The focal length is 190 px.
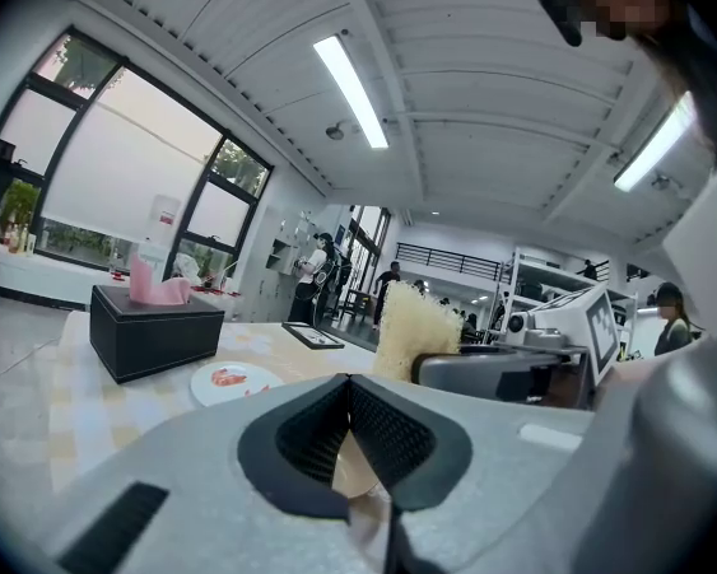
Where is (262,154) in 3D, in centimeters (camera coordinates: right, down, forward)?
(-147.3, -207.7, 243.4)

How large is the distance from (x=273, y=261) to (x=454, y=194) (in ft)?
9.916

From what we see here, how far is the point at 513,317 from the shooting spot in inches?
6.44

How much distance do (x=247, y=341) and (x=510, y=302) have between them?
2504mm

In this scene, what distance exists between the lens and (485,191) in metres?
2.452

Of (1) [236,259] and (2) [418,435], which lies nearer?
(2) [418,435]

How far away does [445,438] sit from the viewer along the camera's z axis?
0.059m

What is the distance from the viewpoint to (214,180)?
1.995 meters

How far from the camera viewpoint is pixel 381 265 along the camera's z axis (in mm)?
5143

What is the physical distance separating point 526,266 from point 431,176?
182.1 cm

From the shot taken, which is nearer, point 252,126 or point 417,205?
point 252,126

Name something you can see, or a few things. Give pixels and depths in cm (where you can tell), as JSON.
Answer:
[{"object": "scrubber", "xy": [414, 331], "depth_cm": 13.0}, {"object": "bowl", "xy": [355, 466]}]

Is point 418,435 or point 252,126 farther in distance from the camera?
point 252,126

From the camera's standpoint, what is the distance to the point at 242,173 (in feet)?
7.680

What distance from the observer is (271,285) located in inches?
100.77

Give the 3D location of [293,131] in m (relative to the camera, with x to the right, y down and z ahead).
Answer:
(-0.925, -2.275, 2.247)

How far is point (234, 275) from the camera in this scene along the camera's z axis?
8.470 feet

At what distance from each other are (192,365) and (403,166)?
124.36 inches
